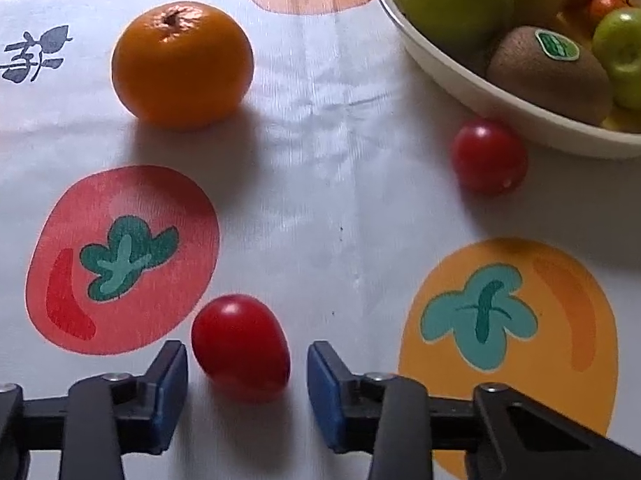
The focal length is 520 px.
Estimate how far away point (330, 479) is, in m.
0.147
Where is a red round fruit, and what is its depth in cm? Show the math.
Pixel: (238, 342)
Edges: (203, 370), (282, 330)
Span in pixels = sqrt((282 - 203)^2 + (370 - 330)^2) = 89 px
True span ≈ 2.4 cm
Depth = focal length * true span / span in pixels = 520 * 2.4 / 89 = 14.0 cm
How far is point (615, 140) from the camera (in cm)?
16.5
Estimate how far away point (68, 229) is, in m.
0.207
